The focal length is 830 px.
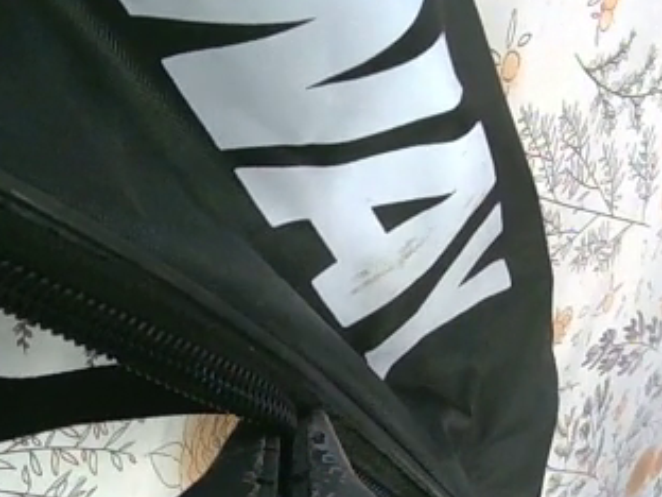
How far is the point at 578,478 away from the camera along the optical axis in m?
0.443

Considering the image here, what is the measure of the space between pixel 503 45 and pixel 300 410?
153mm

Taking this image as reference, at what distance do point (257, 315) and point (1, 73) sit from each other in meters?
0.054

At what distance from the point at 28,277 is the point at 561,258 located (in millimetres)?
263

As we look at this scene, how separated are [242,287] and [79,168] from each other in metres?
0.035

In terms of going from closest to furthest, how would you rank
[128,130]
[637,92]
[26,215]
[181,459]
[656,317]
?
[26,215]
[128,130]
[181,459]
[637,92]
[656,317]

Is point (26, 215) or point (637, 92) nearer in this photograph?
point (26, 215)

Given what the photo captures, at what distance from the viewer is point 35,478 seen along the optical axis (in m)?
0.168

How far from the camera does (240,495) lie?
97mm

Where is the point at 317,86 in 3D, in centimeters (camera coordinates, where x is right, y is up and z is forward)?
(-0.3, 2.9, 15.1)

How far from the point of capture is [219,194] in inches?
5.86

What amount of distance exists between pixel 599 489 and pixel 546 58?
30.4 cm

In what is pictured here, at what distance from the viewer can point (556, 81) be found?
0.922 feet

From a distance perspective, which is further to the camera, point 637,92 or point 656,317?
point 656,317

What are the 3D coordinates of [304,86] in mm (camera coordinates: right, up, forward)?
(-5, 29, 150)

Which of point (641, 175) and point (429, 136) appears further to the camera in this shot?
point (641, 175)

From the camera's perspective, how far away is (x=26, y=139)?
11.7cm

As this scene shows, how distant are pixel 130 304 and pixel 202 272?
0.077 ft

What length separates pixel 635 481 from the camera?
0.536 meters

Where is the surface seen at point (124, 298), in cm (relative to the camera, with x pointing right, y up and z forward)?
(-2.8, -0.7, 10.9)

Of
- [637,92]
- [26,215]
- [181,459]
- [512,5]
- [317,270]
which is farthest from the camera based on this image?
[637,92]

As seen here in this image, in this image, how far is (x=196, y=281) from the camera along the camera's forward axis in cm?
12.6

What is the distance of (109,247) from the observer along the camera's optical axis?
10.7cm
